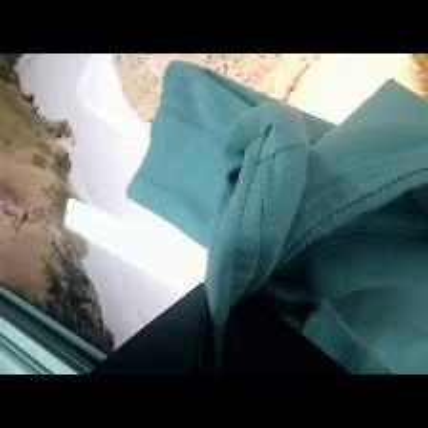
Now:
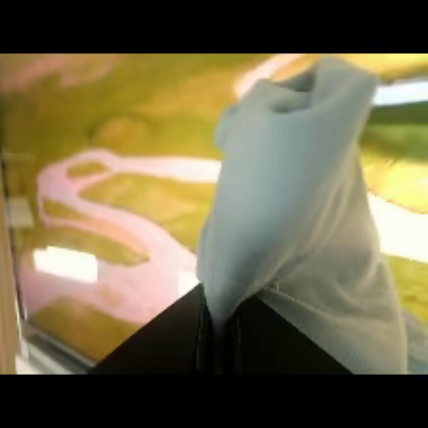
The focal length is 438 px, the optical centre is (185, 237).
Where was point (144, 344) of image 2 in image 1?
on the gripper
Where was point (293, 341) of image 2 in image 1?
on the gripper
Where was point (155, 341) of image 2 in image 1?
on the gripper
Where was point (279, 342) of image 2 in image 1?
on the gripper
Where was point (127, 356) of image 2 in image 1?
on the gripper
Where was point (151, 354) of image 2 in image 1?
on the gripper
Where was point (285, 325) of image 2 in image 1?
on the gripper
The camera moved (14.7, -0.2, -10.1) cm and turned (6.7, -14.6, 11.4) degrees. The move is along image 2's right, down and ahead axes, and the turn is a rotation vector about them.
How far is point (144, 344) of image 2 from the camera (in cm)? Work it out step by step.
In image 1: it moves with the camera, so can't triangulate
Depth ≈ 11.1 cm
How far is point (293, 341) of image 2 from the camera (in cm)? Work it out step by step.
In image 1: it moves with the camera, so can't triangulate
Depth ≈ 11.4 cm
